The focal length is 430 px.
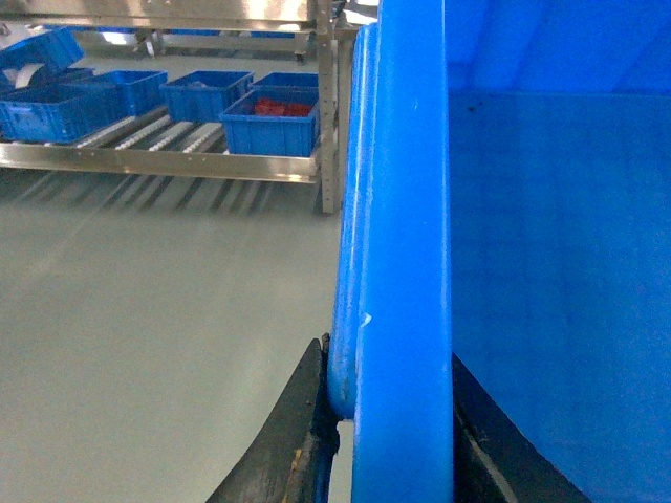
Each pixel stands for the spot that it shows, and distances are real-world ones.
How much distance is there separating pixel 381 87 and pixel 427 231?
0.112 feet

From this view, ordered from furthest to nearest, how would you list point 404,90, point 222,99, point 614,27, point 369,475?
1. point 222,99
2. point 614,27
3. point 404,90
4. point 369,475

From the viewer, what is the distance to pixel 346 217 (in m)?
0.09

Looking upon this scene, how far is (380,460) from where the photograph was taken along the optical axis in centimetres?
6.2

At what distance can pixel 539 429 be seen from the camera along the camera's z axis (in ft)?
0.69

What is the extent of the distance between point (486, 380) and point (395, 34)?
0.17 meters

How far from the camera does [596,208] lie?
0.824ft

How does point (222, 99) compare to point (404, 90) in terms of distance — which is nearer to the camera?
point (404, 90)

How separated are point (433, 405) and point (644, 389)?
0.690 ft

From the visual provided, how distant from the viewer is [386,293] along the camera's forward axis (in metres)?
0.07

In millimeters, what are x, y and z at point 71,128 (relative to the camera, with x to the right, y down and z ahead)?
(-1067, -517, 1638)

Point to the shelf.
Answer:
(158, 157)

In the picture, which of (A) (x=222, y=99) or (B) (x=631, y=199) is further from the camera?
(A) (x=222, y=99)

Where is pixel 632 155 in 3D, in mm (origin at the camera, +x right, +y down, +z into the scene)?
(176, -64, 257)

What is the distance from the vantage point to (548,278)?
0.24 meters

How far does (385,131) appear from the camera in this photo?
8.3 cm

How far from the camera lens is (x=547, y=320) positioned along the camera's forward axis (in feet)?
0.76

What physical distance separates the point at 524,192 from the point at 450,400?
8.71 inches
